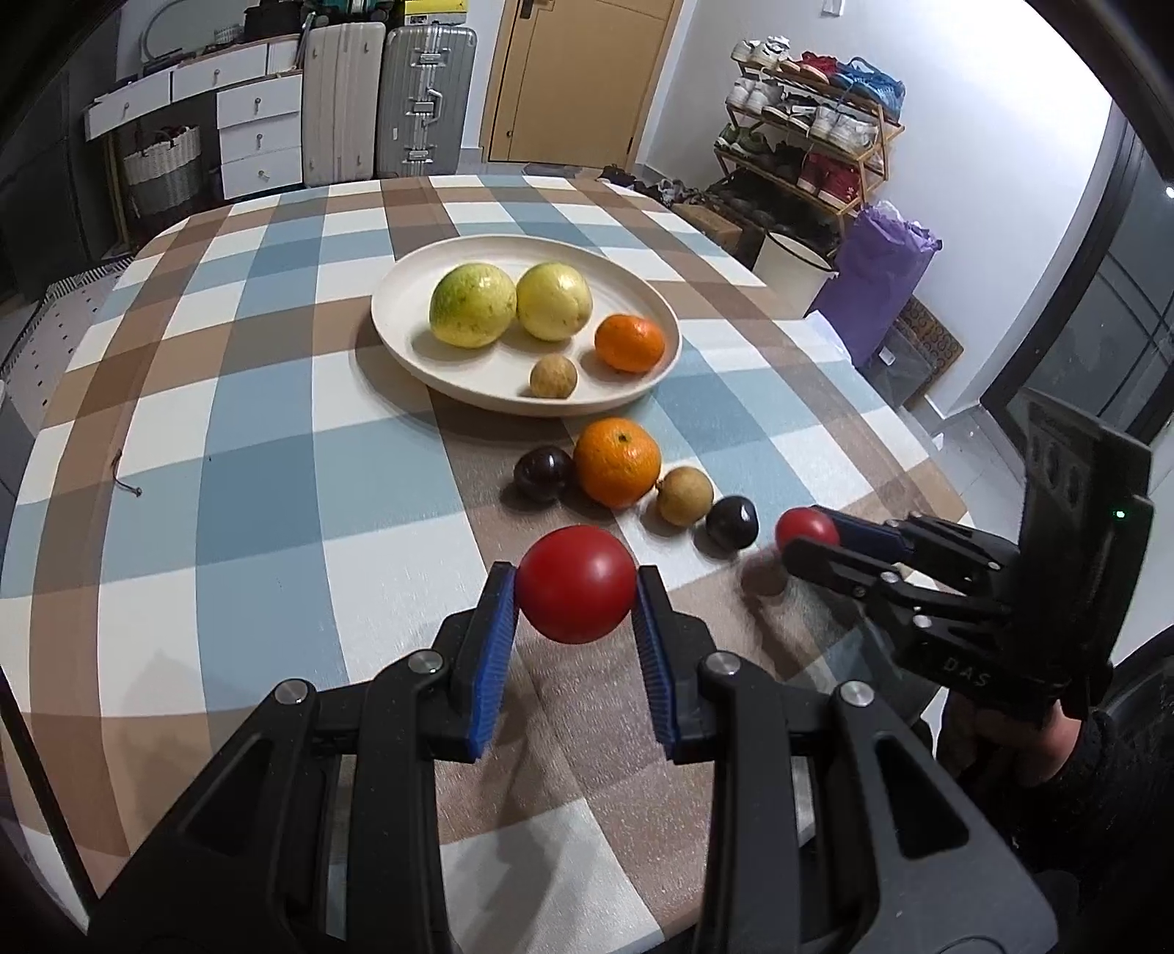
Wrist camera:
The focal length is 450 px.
How far is the red tomato @ (577, 577) to the plate @ (503, 359)? Use meters. 0.183
Tell me how wide the orange @ (617, 459) is. Use meters. 0.038
how wide the red tomato @ (577, 577) is? Use meters. 0.030
Can you see whether the plate @ (503, 359) or the orange @ (617, 459) is farther from the camera? plate
